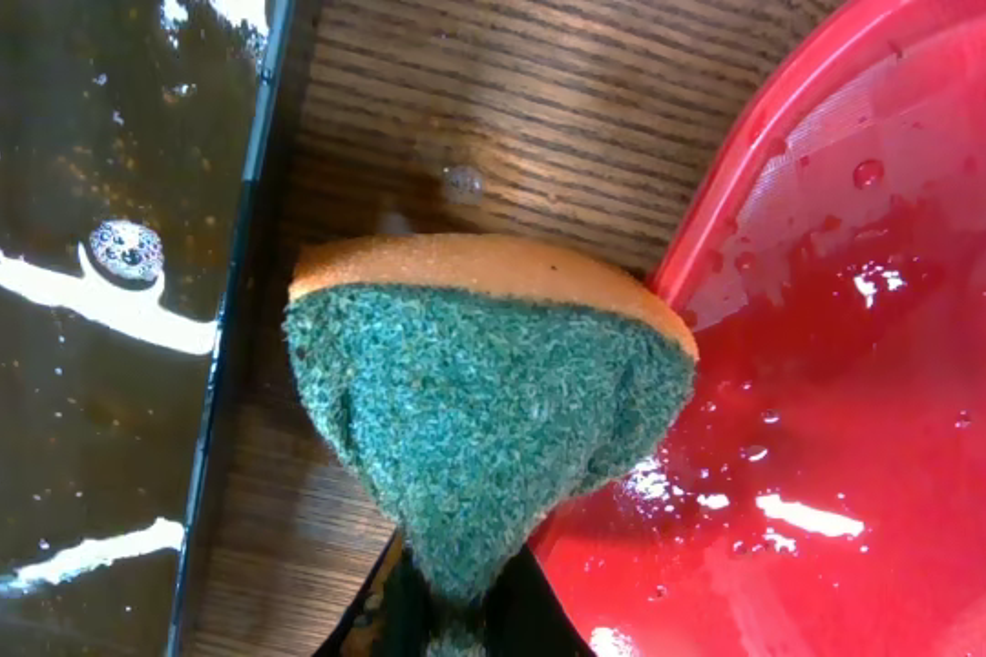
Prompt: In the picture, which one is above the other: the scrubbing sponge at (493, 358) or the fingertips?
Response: the scrubbing sponge at (493, 358)

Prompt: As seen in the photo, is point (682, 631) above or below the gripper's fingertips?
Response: below

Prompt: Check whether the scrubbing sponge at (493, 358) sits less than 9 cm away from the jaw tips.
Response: yep

